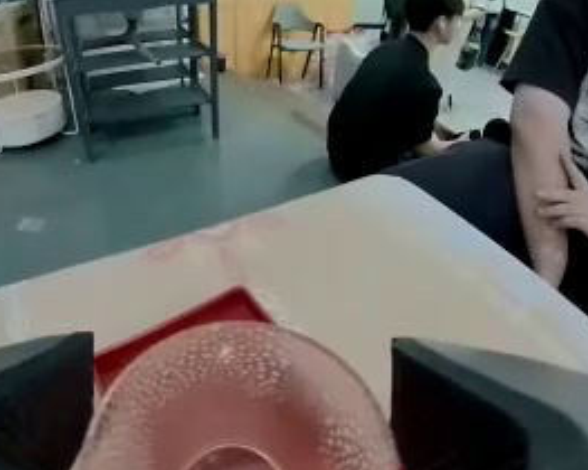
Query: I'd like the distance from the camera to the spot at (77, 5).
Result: 89 cm
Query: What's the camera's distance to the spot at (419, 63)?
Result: 107 cm
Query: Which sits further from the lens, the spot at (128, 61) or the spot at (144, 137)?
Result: The spot at (144, 137)
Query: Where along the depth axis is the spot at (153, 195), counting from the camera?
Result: 126 cm
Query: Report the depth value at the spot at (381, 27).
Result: 361 cm
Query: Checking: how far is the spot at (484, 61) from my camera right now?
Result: 437 cm
